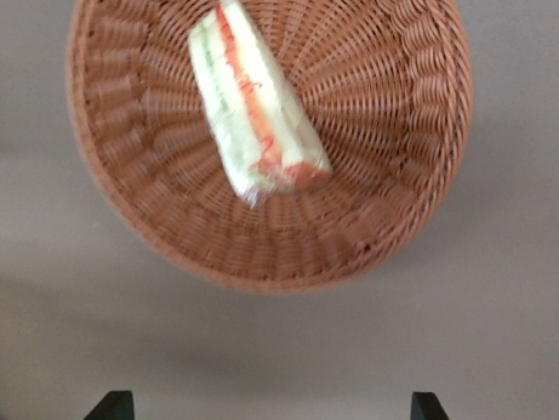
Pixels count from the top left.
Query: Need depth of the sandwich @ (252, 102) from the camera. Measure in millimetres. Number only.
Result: 303
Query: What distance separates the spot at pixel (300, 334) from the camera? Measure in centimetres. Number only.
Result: 47.1
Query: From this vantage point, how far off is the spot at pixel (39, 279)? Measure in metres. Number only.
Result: 0.489
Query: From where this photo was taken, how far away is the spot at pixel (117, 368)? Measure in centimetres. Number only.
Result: 51.7
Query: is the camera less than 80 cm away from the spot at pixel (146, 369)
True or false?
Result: true
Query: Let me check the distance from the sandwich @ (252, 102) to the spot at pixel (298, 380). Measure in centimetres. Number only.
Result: 31.4
